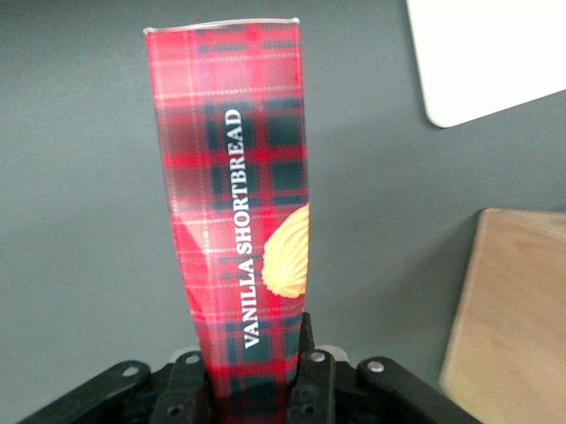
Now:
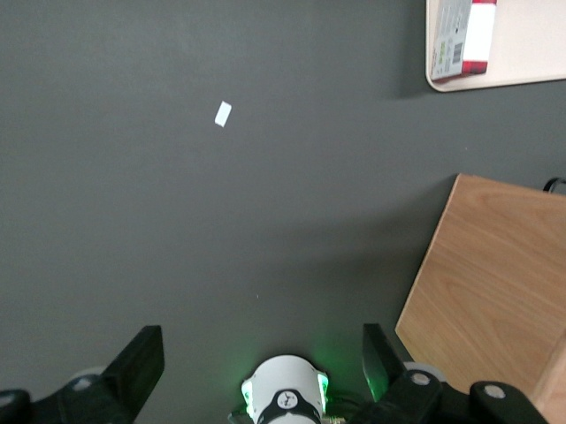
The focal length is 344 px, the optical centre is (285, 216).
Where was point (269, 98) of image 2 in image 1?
hidden
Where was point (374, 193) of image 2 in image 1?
[393, 251]
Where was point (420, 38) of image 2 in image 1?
[410, 75]
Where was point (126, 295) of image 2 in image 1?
hidden
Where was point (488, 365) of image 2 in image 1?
out of view
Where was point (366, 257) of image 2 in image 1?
[398, 318]
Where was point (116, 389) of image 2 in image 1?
on the gripper
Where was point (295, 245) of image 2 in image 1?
[318, 322]
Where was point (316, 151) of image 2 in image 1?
[319, 223]
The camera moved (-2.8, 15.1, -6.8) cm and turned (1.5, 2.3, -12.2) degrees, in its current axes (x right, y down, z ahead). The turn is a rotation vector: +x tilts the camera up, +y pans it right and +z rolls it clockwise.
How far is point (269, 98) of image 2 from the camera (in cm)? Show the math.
Match in image 1: hidden, so can't triangulate
Depth by eye ≈ 58.7 cm
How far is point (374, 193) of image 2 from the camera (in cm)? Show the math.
Match in image 1: (393, 251)
Lens distortion: small
With the camera's turn undone = (393, 251) rotated by (-1.5, -2.3, 12.2) degrees = (368, 280)
Shift in y = 280 − 193 = 87 px
Pixels from centre = 280 − 216 = 64 px
Depth = (focal length × move down − pixels from centre × move ahead) ÷ shift = (344 × 15.1 − 64 × (-6.8)) ÷ 87 = (5194.4 − (-435.2)) ÷ 87 = 5629.6 ÷ 87 = 64.7 cm
